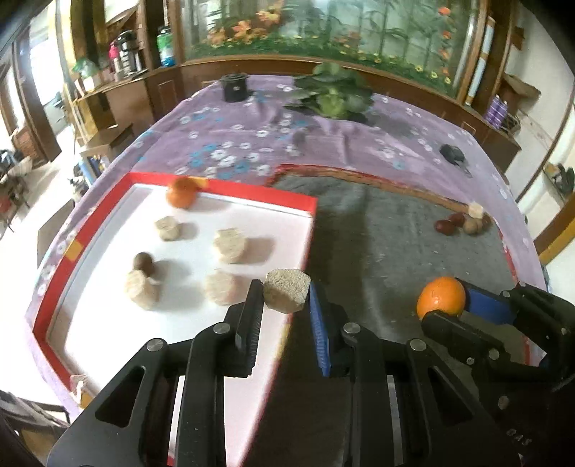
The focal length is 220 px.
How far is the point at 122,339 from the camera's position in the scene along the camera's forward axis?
14.2cm

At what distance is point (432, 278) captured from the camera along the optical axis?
20.0 cm

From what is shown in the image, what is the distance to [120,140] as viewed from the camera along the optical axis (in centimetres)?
95.7

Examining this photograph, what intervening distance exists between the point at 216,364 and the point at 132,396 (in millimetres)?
33

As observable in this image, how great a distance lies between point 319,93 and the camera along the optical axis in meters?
0.35

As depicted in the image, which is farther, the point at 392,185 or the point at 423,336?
the point at 392,185

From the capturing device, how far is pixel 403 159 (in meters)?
0.31

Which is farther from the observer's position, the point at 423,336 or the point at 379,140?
the point at 379,140

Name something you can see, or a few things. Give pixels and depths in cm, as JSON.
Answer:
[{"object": "beige hexagonal block", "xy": [286, 290], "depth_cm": 11.7}]

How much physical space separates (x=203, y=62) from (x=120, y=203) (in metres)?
1.27

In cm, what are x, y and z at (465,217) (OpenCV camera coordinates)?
(27.4, -2.7, 25.2)

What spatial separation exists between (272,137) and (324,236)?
211mm

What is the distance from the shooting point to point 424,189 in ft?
0.90

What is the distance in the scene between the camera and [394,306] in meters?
0.18

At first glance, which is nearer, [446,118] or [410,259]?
[410,259]

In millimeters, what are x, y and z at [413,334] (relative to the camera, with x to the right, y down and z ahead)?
(119, 92, 165)

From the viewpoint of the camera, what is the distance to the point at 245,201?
23.8cm

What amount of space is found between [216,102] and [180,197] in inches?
13.98
